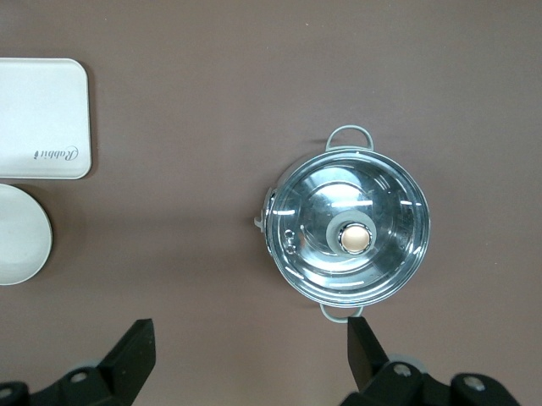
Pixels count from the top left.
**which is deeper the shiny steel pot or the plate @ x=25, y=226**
the plate

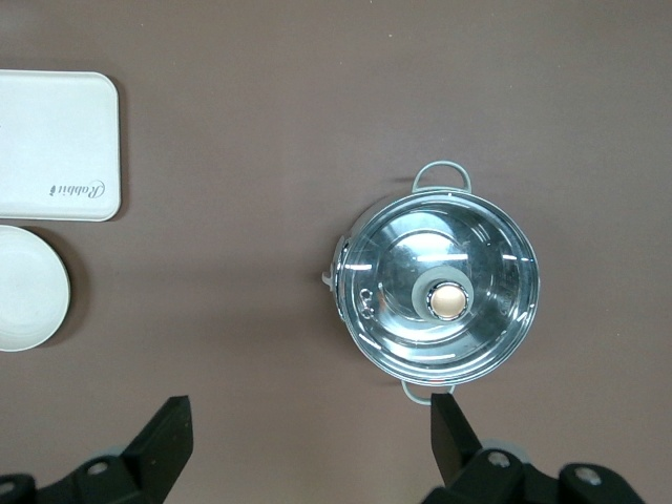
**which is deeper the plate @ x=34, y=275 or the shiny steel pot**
the plate

